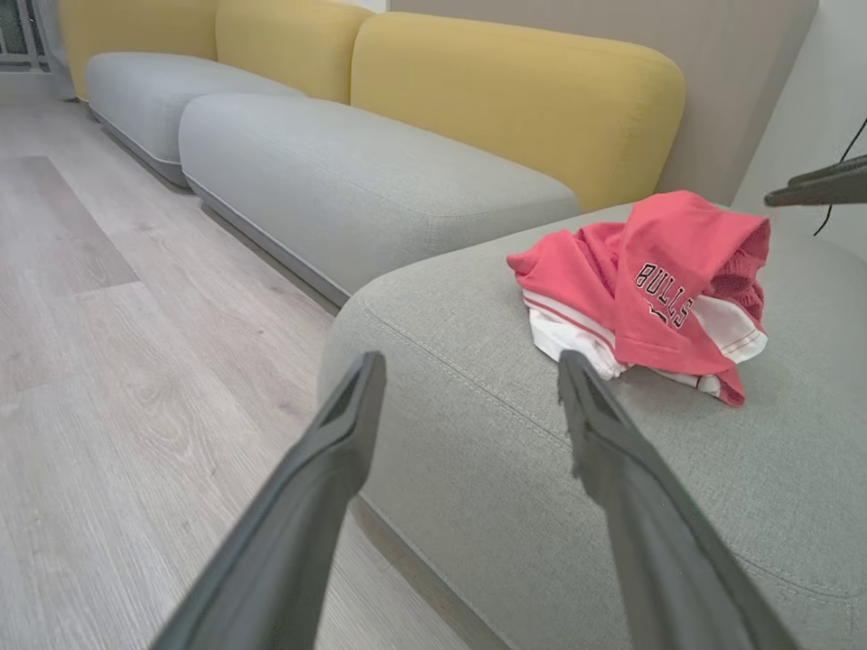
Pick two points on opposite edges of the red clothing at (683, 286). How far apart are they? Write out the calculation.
True size ~ 20.2 cm
Edges: (547, 235), (761, 316)
Size in pixels = sqrt((761 - 547)**2 + (316 - 235)**2) = 229 px
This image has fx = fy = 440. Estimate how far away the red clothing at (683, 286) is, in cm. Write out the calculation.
Distance from the camera = focal length * true size / size in pixels = 440 * 20.2 / 229 = 38.8 cm
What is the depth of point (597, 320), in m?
0.378
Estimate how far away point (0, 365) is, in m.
0.719
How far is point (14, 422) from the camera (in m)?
0.632
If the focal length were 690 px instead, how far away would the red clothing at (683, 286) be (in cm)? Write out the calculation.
Distance from the camera = focal length * true size / size in pixels = 690 * 20.2 / 229 = 60.9 cm
